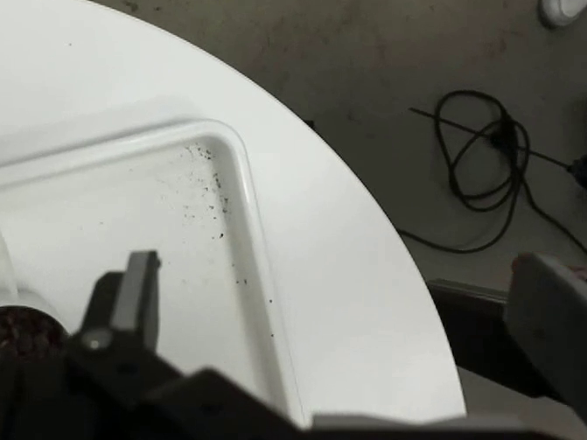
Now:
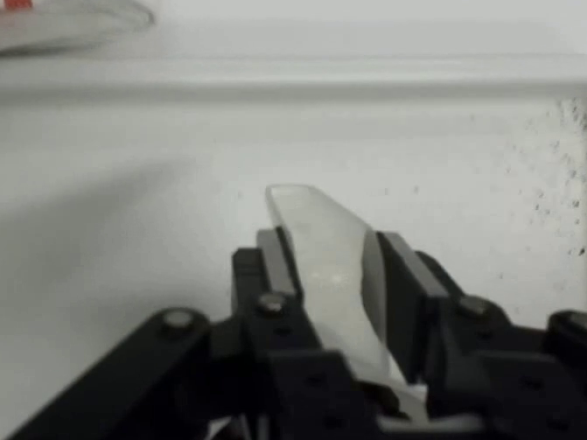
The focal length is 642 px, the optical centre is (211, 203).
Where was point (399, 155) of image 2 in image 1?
[87, 204]
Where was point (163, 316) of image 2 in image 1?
on the gripper
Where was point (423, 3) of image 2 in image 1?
[86, 101]
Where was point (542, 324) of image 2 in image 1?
[203, 287]
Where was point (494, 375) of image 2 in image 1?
on the gripper
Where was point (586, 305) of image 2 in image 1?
[230, 268]
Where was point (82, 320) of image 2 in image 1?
out of view
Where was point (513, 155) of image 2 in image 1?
[164, 187]
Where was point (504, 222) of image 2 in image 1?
[166, 230]
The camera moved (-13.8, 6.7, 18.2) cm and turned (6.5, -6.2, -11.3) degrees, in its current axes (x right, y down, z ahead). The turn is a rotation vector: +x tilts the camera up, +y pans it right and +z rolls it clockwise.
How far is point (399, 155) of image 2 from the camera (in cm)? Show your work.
Same point in image 1: (87, 204)
Lens distortion: small
With the camera's turn undone = (87, 204) rotated by (-6.5, 6.2, 11.3) degrees = (152, 259)
Parallax in x = 152 - 399 = -247 px
Pixels from centre = 152 - 211 = -59 px
Depth = (focal length * move right - pixels from centre * move ahead) / parallax = (642 * (-13.8) - (-59) * 18.2) / (-247) = (-8859.6 - (-1073.8)) / (-247) = -7785.8 / (-247) = 31.5 cm
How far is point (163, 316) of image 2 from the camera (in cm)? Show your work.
Same point in image 1: it moves with the camera, so can't triangulate
Depth by eye: about 12.2 cm
